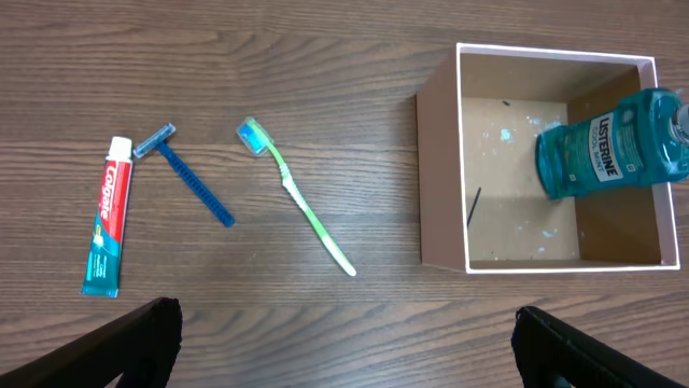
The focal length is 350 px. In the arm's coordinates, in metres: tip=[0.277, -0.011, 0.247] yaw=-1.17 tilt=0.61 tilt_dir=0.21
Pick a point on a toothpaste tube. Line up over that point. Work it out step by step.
Toothpaste tube: at (101, 280)
Spot straight below the gripper: (309, 265)
Offset right in the image ≈ -0.187 m
Offset up in the image ≈ -0.015 m
Image right, in the arm's axes = (cos(yaw), sin(yaw)) = (cos(-1.17), sin(-1.17)) = (0.390, -0.921)
Image up, in the arm's axes = (-sin(yaw), cos(yaw)) = (0.921, 0.390)
Move = offset right × image right + offset up × image up = -0.187 × (0.390, -0.921) + (-0.015) × (0.921, 0.390) = (-0.087, 0.166) m
Goal = tip + move = (0.277, -0.011) + (-0.087, 0.166) = (0.190, 0.155) m
Distance to move = √((-0.087)² + 0.166²) = 0.187 m
Lined up to begin with (within 0.02 m)? 0.187 ≥ 0.02, so no
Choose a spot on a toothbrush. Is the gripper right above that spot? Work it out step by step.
Toothbrush: at (252, 134)
Spot straight below the gripper: (309, 265)
Offset right in the image ≈ -0.060 m
Offset up in the image ≈ 0.127 m
Image right, in the arm's axes = (cos(yaw), sin(yaw)) = (cos(-1.17), sin(-1.17)) = (0.390, -0.921)
Image up, in the arm's axes = (-sin(yaw), cos(yaw)) = (0.921, 0.390)
Move = offset right × image right + offset up × image up = -0.060 × (0.390, -0.921) + 0.127 × (0.921, 0.390) = (0.094, 0.105) m
Goal = tip + move = (0.277, -0.011) + (0.094, 0.105) = (0.371, 0.094) m
Distance to move = √(0.094² + 0.105²) = 0.141 m
Lined up (within 0.02 m)? 0.141 ≥ 0.02, so no
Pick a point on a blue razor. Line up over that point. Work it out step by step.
Blue razor: at (154, 141)
Spot straight below the gripper: (309, 265)
Offset right in the image ≈ -0.150 m
Offset up in the image ≈ 0.113 m
Image right, in the arm's axes = (cos(yaw), sin(yaw)) = (cos(-1.17), sin(-1.17)) = (0.390, -0.921)
Image up, in the arm's axes = (-sin(yaw), cos(yaw)) = (0.921, 0.390)
Move = offset right × image right + offset up × image up = -0.150 × (0.390, -0.921) + 0.113 × (0.921, 0.390) = (0.046, 0.182) m
Goal = tip + move = (0.277, -0.011) + (0.046, 0.182) = (0.323, 0.171) m
Distance to move = √(0.046² + 0.182²) = 0.188 m
Lined up to begin with (within 0.02 m)? 0.188 ≥ 0.02, so no
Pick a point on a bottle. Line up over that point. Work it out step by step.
Bottle: at (618, 150)
Spot straight below the gripper: (309, 265)
Offset right in the image ≈ 0.251 m
Offset up in the image ≈ 0.101 m
Image right, in the arm's axes = (cos(yaw), sin(yaw)) = (cos(-1.17), sin(-1.17)) = (0.390, -0.921)
Image up, in the arm's axes = (-sin(yaw), cos(yaw)) = (0.921, 0.390)
Move = offset right × image right + offset up × image up = 0.251 × (0.390, -0.921) + 0.101 × (0.921, 0.390) = (0.191, -0.192) m
Goal = tip + move = (0.277, -0.011) + (0.191, -0.192) = (0.468, -0.203) m
Distance to move = √(0.191² + (-0.192)²) = 0.271 m
Lined up to begin with (within 0.02 m)? 0.271 ≥ 0.02, so no
